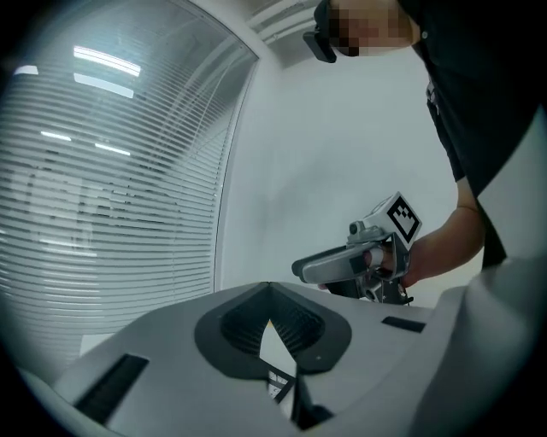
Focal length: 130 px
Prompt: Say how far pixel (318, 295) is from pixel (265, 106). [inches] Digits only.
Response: 41.8

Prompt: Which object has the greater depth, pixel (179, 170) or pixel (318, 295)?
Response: pixel (179, 170)

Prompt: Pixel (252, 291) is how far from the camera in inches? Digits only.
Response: 3.6

